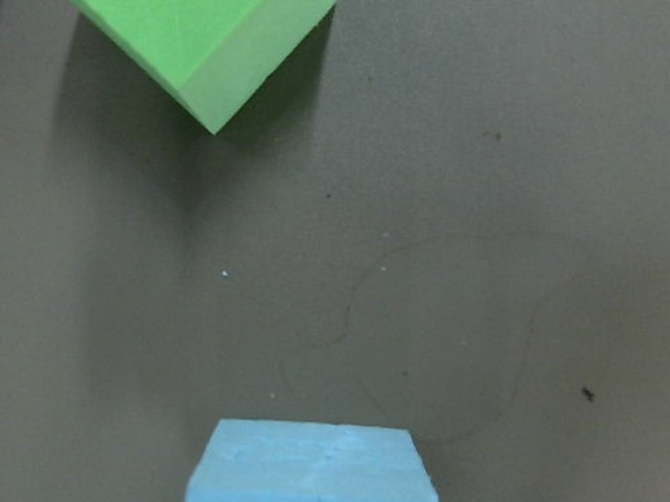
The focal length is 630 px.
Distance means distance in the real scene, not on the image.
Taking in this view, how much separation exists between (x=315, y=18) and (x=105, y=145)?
7.9 cm

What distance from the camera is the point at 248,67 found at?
176 millimetres

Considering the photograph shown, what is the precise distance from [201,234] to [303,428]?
0.234 feet

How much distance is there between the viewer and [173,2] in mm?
145

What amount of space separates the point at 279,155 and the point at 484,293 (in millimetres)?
82

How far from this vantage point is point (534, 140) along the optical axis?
0.21 meters

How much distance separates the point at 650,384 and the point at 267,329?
0.424 feet

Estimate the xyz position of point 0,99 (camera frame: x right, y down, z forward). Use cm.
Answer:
(-10.9, -4.9, 20.3)

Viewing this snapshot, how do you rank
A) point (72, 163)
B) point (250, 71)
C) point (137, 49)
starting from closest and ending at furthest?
1. point (137, 49)
2. point (250, 71)
3. point (72, 163)

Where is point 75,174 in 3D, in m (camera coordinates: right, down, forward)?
(-0.085, -0.025, 0.204)

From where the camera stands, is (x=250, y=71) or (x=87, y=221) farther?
(x=87, y=221)

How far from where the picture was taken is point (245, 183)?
8.11 inches

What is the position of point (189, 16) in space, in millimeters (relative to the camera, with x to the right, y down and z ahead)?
(-34, -54, 145)

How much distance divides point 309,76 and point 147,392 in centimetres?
11.7

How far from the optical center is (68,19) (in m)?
0.20

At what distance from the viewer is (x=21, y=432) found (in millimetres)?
205

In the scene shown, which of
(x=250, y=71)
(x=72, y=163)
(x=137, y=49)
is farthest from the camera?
(x=72, y=163)

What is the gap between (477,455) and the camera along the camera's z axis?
20.9 centimetres

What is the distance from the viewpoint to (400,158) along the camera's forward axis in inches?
8.17

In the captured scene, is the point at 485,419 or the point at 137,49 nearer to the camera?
the point at 137,49

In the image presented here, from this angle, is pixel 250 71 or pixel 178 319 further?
pixel 178 319

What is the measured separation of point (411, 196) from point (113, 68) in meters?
0.11

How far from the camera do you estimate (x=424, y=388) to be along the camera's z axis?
0.21 metres
